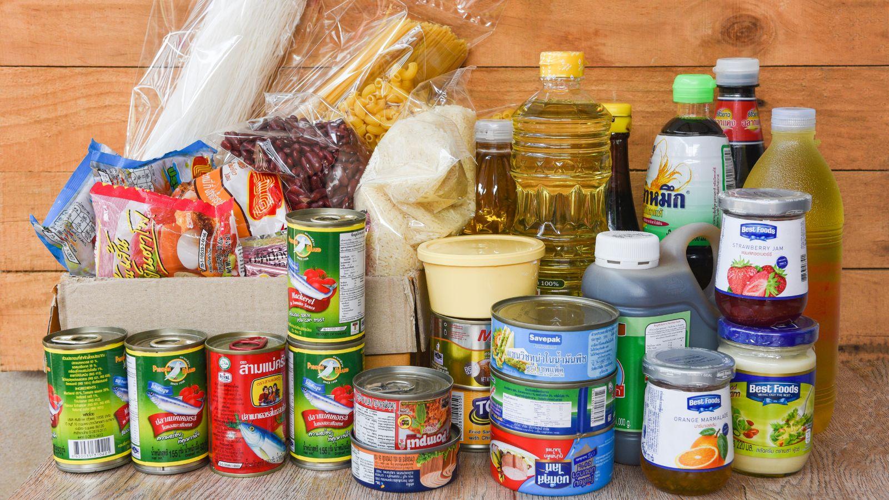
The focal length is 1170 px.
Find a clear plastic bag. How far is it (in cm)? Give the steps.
Location: (420, 177)
Endpoints: (385, 275), (460, 70)
Apparent size = sqrt((460 - 385)^2 + (275 - 70)^2) = 218 px
Actual size: about 16.7 cm
Depth = focal length * actual size / apparent size = 1170 * 16.7 / 218 = 89.6 cm
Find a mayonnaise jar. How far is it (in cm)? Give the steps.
Location: (772, 394)
Endpoints: (772, 326), (772, 476)
Apparent size = 476 - 326 = 150 px
Actual size: about 10.3 cm
Depth = focal length * actual size / apparent size = 1170 * 10.3 / 150 = 80.3 cm
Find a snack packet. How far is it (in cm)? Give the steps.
Location: (161, 235)
Endpoints: (97, 224), (235, 244)
Apparent size = sqrt((235 - 97)^2 + (244 - 224)^2) = 139 px
Actual size: about 10.5 cm
Depth = focal length * actual size / apparent size = 1170 * 10.5 / 139 = 88.4 cm
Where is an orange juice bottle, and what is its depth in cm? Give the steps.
Location: (819, 233)
Endpoints: (792, 108), (829, 423)
Apparent size = sqrt((829 - 792)^2 + (423 - 108)^2) = 317 px
Actual size: about 23.5 cm
Depth = focal length * actual size / apparent size = 1170 * 23.5 / 317 = 86.7 cm
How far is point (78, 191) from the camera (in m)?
0.906
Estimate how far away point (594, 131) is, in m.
0.928
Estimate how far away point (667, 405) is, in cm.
77.5
